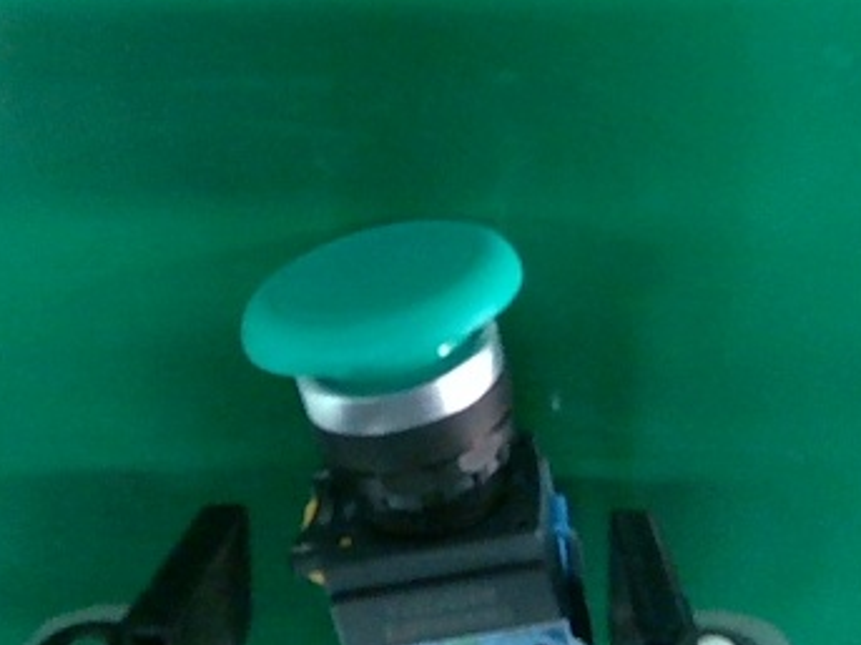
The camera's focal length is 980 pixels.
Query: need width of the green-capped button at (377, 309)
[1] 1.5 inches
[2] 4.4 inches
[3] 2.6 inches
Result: 1
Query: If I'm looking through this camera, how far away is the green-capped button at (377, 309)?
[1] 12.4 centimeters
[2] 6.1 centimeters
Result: 1
